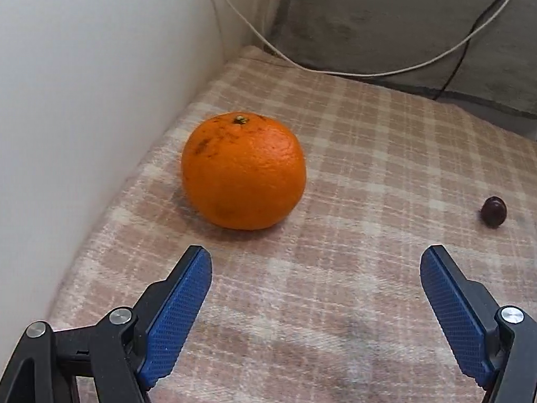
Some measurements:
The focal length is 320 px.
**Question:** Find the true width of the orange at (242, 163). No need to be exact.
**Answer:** 69 mm.

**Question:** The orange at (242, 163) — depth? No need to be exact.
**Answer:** 158 mm.

